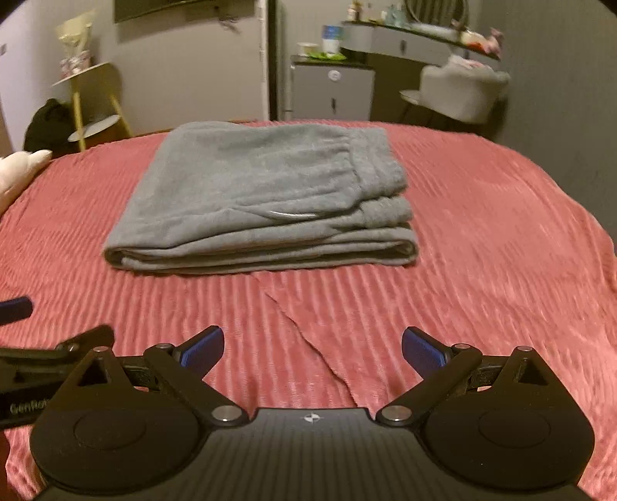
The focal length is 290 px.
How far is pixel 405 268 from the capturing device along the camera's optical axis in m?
0.286

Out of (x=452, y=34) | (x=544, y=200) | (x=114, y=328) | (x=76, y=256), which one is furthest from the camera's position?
(x=452, y=34)

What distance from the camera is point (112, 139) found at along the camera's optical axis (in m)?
1.485

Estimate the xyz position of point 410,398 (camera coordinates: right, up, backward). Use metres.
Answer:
(0.024, -0.034, -0.064)

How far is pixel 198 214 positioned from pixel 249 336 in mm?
122

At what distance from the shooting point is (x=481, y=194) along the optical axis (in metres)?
0.395

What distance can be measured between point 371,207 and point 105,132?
2.002 meters

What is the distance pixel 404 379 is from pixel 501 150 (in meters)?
0.598

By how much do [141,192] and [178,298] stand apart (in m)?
0.141

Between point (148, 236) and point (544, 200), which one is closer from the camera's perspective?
point (148, 236)

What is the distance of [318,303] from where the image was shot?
25.0 centimetres

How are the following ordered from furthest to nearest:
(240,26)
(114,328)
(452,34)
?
(240,26) > (452,34) > (114,328)

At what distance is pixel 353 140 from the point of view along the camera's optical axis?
32.4 centimetres

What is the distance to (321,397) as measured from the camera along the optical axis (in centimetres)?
19.1

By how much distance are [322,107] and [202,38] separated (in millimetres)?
933

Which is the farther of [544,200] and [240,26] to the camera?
[240,26]

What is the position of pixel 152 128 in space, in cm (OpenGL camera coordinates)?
(-112.5, 93.9, -161.5)

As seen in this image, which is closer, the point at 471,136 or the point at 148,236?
the point at 148,236

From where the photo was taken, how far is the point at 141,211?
26.4 cm

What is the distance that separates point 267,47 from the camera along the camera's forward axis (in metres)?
1.165

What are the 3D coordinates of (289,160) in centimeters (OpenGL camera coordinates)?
(-3.0, 12.2, -32.8)

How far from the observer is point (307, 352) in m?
0.216

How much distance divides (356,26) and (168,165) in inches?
51.46
